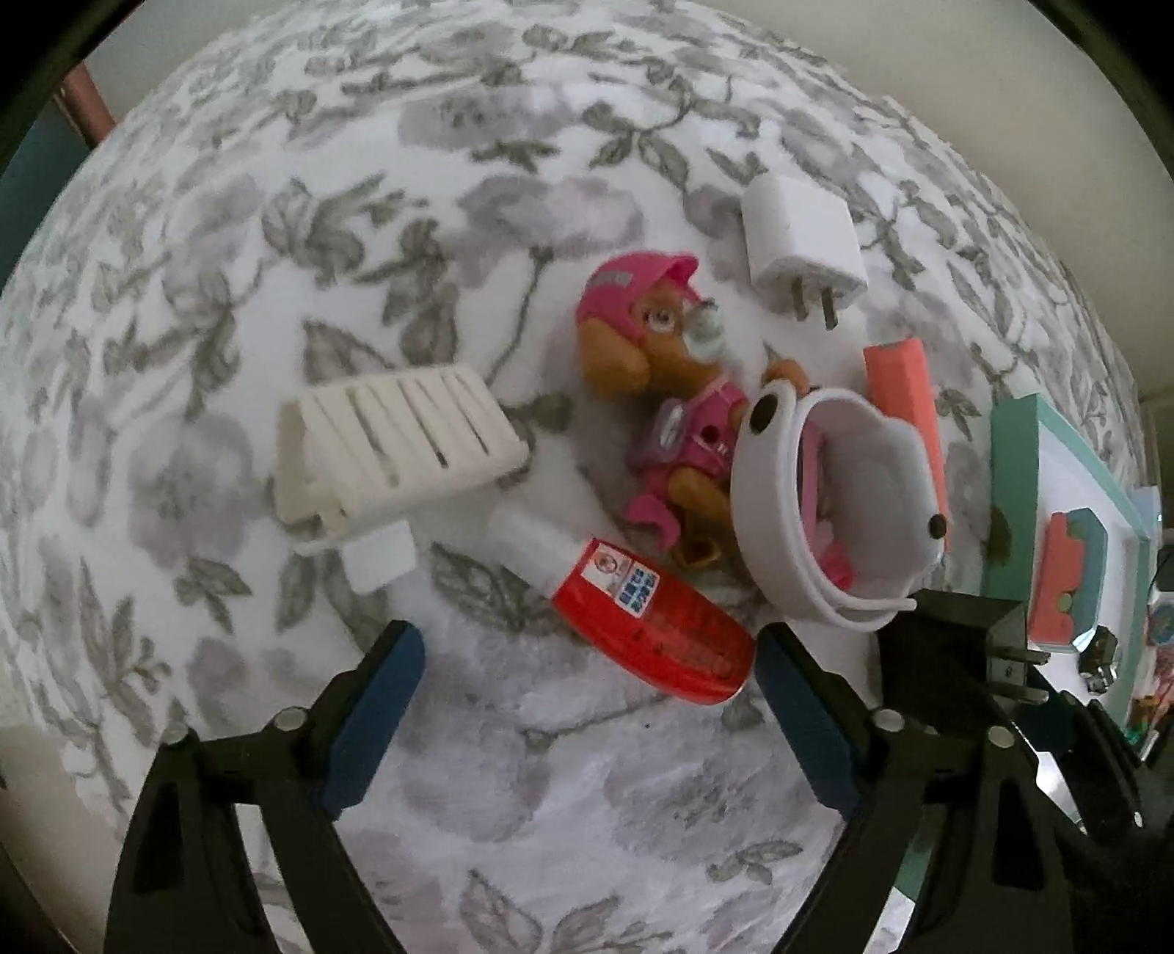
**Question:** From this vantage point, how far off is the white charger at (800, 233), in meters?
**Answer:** 0.115 m

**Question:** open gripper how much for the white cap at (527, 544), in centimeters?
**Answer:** 1.6 cm

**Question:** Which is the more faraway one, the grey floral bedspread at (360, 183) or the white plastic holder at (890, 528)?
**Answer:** the grey floral bedspread

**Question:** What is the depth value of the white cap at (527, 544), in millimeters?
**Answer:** 110 mm

